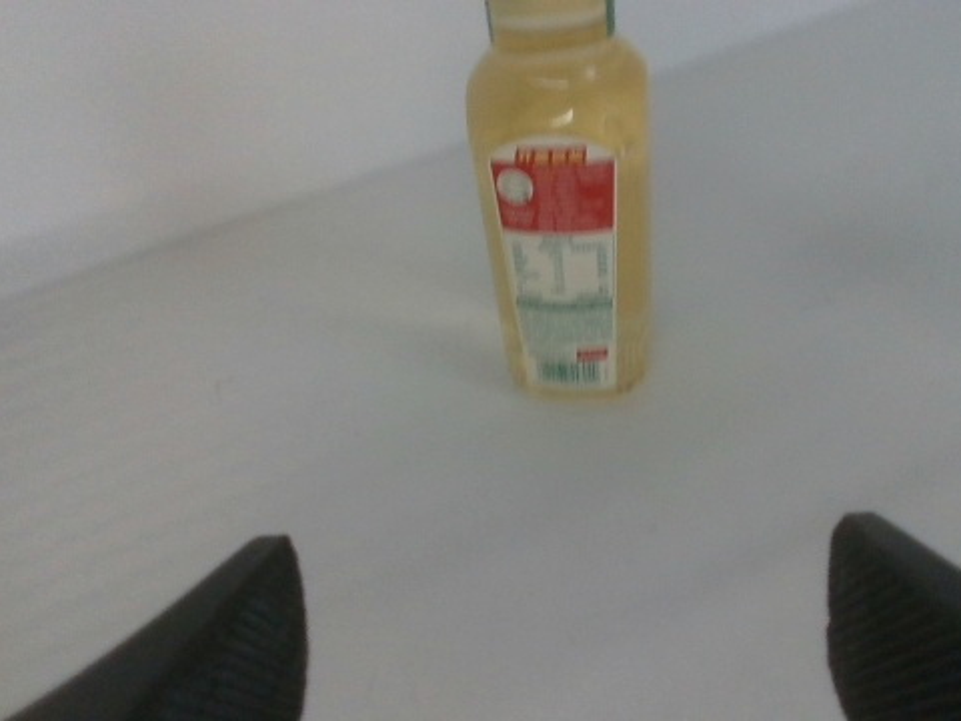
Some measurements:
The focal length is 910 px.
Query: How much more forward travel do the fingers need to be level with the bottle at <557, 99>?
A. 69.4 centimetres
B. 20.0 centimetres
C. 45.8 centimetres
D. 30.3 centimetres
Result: B
